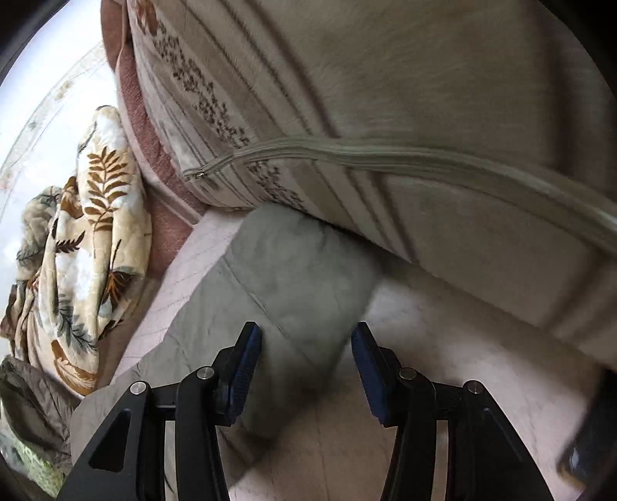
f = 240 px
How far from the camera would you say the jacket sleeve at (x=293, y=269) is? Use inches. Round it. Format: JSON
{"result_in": 5}
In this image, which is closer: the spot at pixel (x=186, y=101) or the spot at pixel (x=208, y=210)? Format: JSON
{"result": "spot at pixel (x=186, y=101)"}
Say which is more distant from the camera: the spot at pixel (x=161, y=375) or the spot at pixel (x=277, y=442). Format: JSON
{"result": "spot at pixel (x=161, y=375)"}
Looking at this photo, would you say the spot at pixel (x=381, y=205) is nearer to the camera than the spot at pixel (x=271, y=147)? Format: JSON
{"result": true}
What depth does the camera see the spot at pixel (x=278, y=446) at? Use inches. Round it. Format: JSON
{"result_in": 4}
